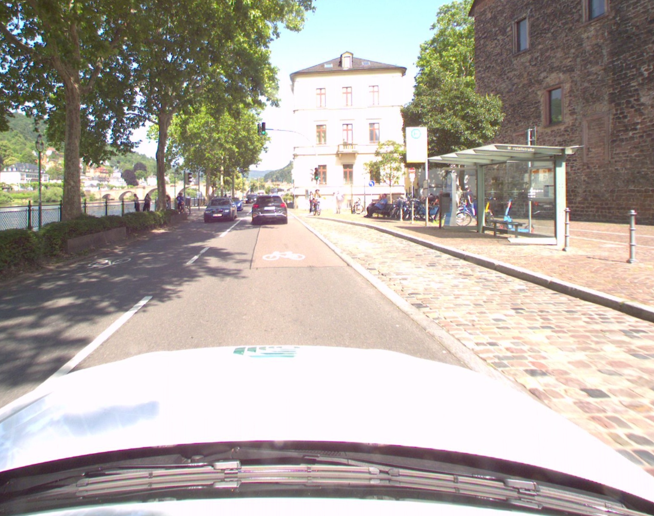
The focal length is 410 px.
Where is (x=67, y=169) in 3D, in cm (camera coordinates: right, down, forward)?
(-843, -274, 1197)

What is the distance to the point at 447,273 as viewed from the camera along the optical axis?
7780 millimetres

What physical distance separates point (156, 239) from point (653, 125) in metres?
20.7

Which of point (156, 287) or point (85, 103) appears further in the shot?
point (85, 103)

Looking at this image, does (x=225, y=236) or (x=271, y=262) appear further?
(x=225, y=236)

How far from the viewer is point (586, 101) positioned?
2149 cm

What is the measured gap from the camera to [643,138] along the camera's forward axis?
19.3 m

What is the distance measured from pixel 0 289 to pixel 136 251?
458 cm

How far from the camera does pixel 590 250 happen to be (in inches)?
383

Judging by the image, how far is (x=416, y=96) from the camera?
17250mm

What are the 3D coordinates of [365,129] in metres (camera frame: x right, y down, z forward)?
(3.66, -12.98, 41.66)

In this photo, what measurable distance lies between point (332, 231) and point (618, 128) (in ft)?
47.4

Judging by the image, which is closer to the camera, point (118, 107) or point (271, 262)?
point (271, 262)

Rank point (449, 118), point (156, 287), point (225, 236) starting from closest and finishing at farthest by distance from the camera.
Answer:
point (156, 287) → point (225, 236) → point (449, 118)

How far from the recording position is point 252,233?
52.6 ft

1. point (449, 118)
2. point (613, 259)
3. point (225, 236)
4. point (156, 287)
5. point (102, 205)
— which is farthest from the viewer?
point (102, 205)

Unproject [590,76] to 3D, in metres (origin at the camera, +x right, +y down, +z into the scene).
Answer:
(12.54, -8.83, 21.16)

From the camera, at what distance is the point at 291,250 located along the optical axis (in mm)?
11111

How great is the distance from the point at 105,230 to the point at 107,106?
11.6 m

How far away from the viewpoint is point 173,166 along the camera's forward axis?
46699mm

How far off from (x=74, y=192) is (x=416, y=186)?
61.2 metres

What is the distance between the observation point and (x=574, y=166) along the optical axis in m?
22.6

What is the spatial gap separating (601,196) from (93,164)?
27508 millimetres
